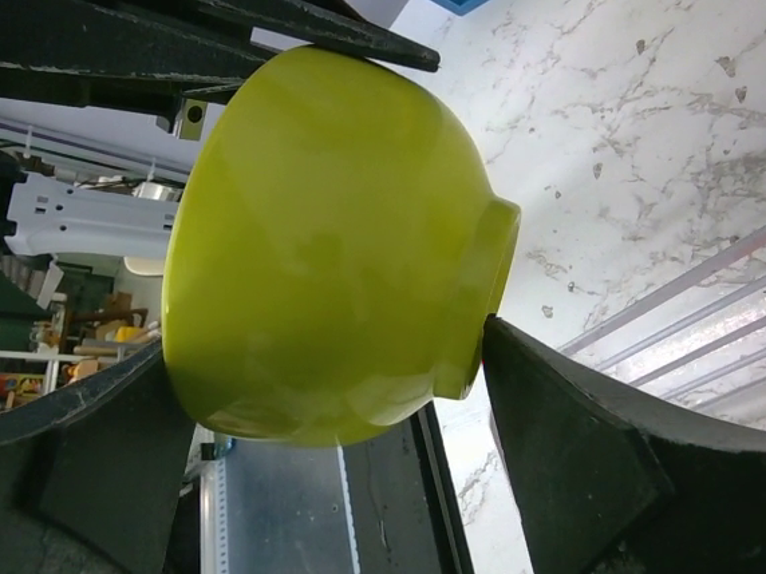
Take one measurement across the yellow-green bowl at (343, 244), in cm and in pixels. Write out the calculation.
Physical span: about 8.9 cm
Edges: (290, 442), (388, 70)
Span in the image = sqrt((388 - 290)^2 + (442 - 70)^2) = 385 px
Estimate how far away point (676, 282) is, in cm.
29.5
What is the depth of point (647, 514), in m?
0.067
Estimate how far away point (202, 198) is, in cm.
10.1
